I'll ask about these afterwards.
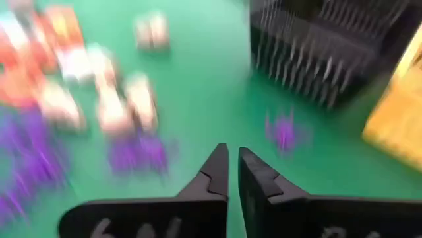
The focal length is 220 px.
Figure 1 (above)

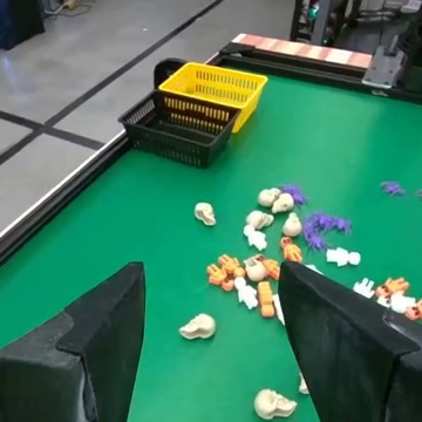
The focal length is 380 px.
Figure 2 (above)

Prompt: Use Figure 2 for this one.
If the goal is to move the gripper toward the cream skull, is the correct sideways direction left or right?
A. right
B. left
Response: A.

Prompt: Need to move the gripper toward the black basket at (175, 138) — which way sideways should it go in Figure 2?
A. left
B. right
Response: A.

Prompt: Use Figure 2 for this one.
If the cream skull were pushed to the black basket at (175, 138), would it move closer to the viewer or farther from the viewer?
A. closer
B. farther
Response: B.

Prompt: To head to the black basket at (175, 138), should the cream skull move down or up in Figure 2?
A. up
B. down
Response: A.

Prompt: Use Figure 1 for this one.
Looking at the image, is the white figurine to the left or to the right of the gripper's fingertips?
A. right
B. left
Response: B.

